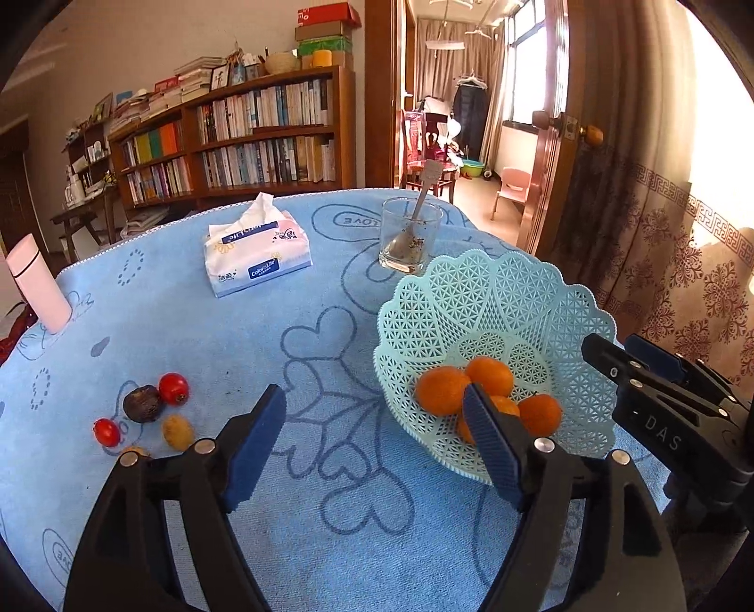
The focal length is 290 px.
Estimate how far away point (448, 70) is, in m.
3.384
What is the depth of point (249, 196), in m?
1.269
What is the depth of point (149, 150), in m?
1.155
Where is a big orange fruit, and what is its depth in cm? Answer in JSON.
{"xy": [438, 391], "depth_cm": 18.7}
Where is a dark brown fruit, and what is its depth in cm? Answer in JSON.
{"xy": [142, 404], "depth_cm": 17.5}
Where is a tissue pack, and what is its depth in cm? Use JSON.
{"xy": [265, 245], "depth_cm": 30.9}
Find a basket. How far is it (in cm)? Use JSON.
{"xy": [512, 309], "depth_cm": 26.6}
